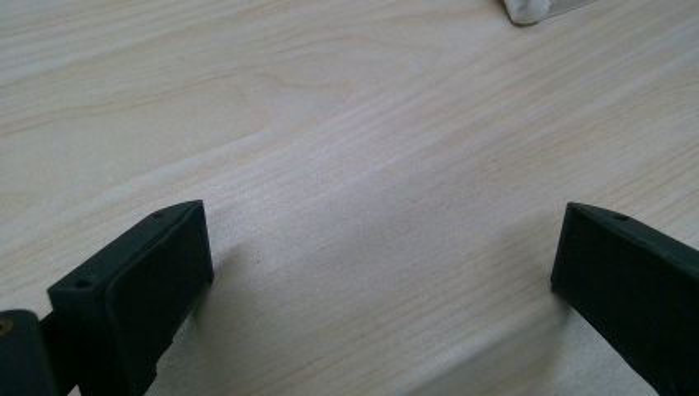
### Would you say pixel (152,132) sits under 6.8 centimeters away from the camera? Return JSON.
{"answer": false}

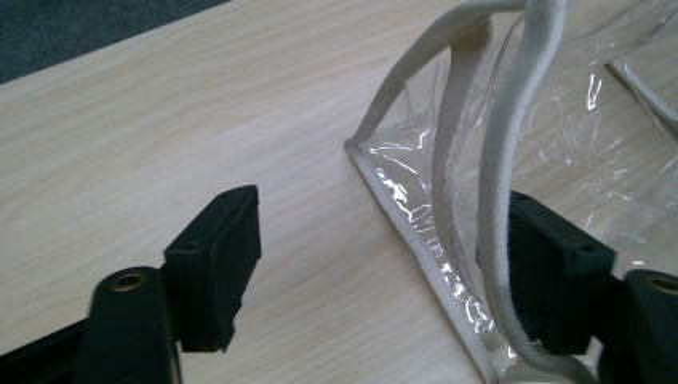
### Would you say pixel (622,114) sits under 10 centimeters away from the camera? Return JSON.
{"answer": false}

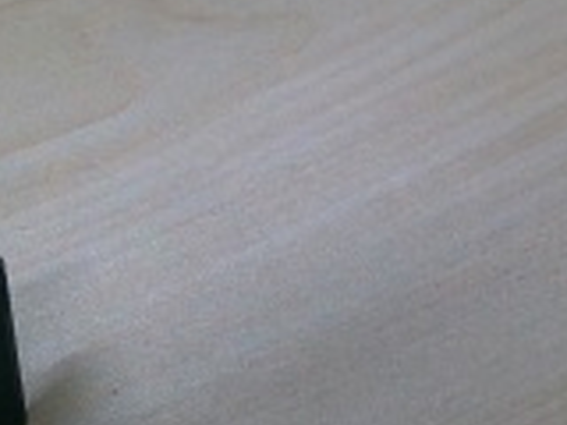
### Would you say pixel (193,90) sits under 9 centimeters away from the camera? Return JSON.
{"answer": false}

